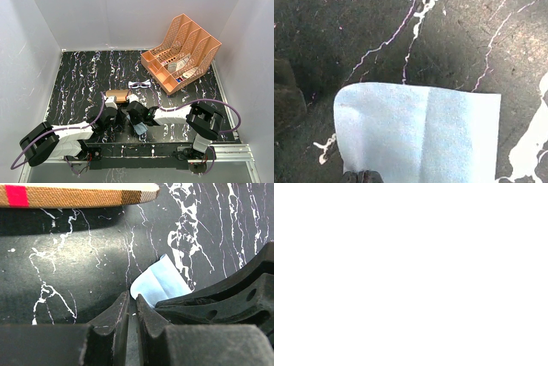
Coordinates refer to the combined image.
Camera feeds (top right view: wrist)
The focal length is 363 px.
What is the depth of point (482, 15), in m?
0.13
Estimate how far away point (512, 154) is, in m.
0.14
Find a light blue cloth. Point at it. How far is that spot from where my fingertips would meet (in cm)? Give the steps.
Where the fingertips would meet: pixel (357, 177), depth: about 14.9 cm
Light blue cloth: pixel (432, 143), depth: about 14.5 cm
Ahead = object depth - fingertip depth = 14.5 - 14.9 = -0.4 cm
Right of the fingertips: about 3.0 cm
Down from the fingertips: about -1.4 cm
Straight-line distance = sqrt(ahead^2 + right^2 + down^2) = sqrt((-0.4)^2 + 3.0^2 + (-1.4)^2) = 3.3 cm
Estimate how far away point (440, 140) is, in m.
0.14
